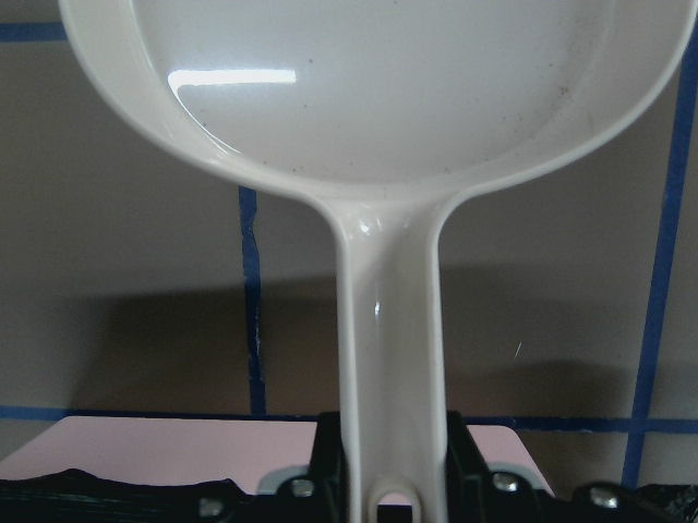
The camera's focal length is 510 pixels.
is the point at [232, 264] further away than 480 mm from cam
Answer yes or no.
No
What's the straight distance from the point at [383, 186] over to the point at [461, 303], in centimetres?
14.6 cm
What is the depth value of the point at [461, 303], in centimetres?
30.2 cm
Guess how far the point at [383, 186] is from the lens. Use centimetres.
17.7 cm
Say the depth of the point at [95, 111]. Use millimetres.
289 mm
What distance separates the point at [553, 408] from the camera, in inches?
12.4 in
